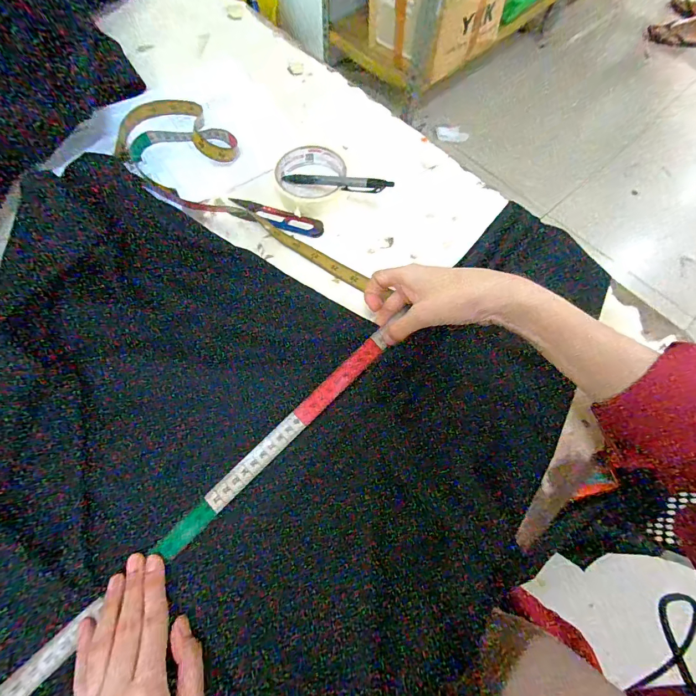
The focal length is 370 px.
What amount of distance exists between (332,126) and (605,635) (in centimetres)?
119.4

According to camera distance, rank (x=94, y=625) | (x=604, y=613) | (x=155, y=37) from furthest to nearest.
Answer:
(x=604, y=613) → (x=155, y=37) → (x=94, y=625)

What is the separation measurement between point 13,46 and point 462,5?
132.2 centimetres

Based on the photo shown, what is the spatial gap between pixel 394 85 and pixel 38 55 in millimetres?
1319

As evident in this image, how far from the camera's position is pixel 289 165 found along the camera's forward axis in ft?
1.467

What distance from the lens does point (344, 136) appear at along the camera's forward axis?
0.478 meters

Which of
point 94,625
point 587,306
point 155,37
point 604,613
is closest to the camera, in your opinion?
point 94,625

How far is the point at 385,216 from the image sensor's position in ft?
1.413

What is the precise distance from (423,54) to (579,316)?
1425 millimetres

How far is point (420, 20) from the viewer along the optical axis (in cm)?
122.8

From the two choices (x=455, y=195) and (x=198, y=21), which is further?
(x=198, y=21)

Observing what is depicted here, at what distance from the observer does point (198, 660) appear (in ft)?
0.885

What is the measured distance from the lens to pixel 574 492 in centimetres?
32.3

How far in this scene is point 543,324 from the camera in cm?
28.5

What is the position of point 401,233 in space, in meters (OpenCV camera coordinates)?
(0.060, -0.129, 0.420)

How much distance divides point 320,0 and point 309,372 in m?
1.674

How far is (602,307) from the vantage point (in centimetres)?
39.1

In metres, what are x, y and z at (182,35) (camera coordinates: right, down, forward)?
(-0.243, -0.460, 0.548)

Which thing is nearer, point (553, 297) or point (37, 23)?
point (553, 297)

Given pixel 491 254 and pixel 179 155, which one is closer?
pixel 491 254

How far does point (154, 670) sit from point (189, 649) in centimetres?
2.4

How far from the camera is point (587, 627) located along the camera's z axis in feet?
2.914

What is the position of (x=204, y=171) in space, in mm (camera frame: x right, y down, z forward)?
(-172, -211, 445)
